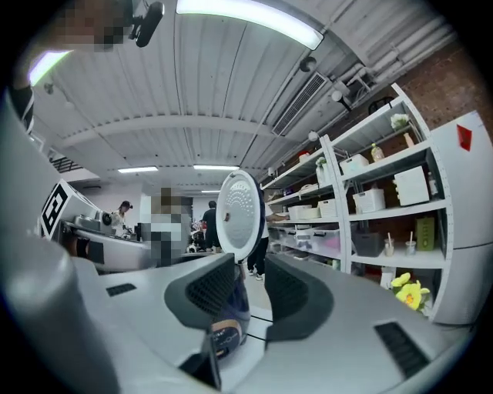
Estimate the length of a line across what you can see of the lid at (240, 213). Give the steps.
Actual size ~ 24.4 cm
Endpoints: (240, 170), (240, 261)
Size in pixels = 261 - 170 = 91 px
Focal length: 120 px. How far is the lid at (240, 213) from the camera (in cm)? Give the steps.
Depth = focal length * actual size / size in pixels = 120 * 24.4 / 91 = 32.2 cm
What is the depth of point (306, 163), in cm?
153.5
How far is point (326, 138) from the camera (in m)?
1.133
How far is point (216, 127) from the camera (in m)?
1.787
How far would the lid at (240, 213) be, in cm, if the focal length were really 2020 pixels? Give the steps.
Depth = focal length * actual size / size in pixels = 2020 * 24.4 / 91 = 541.6 cm
